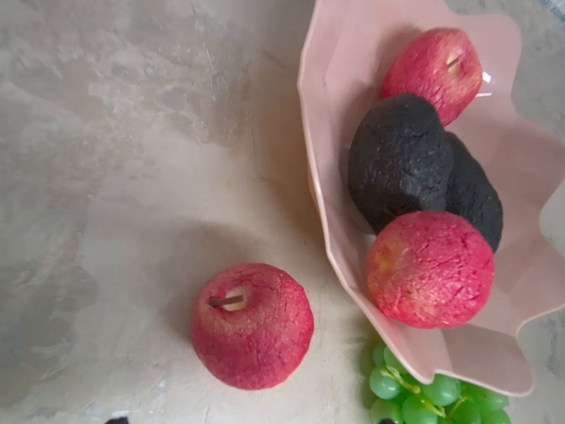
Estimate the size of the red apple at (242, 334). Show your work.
Physical size ≈ 5.0 cm
Opposite edges: (209, 370), (294, 280)
Size in the image = √((294 - 209)² + (370 - 280)²) = 124 px
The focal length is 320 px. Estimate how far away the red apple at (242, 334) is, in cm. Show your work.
Distance = focal length × physical size / size in the image = 320 × 5.0 / 124 = 12.9 cm
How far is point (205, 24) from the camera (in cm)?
18.9
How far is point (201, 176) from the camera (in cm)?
17.5
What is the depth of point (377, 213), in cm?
19.7
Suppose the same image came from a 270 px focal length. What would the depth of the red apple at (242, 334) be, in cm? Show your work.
Distance = focal length × physical size / size in the image = 270 × 5.0 / 124 = 10.9 cm
